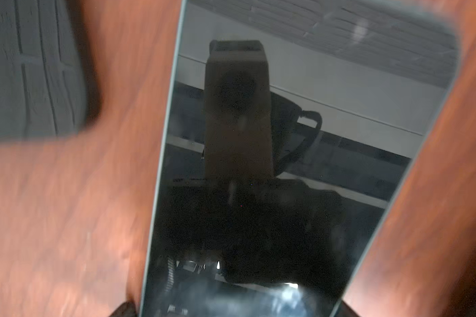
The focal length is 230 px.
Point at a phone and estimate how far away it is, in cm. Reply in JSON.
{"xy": [316, 70], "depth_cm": 6.2}
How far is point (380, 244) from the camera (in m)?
0.09
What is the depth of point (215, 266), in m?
0.08
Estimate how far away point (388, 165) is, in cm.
6.9
